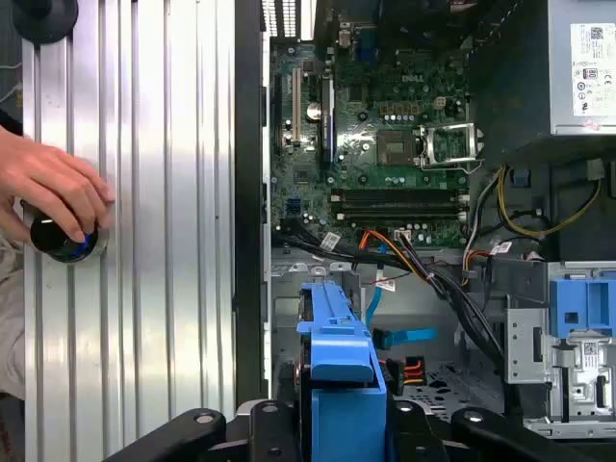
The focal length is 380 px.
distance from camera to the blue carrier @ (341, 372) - 4.3 inches
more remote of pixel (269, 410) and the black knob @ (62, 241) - The black knob @ (62, 241)
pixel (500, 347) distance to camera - 13.4 inches
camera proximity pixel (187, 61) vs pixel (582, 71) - Pixel (582, 71)
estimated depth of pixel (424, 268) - 15.5 inches
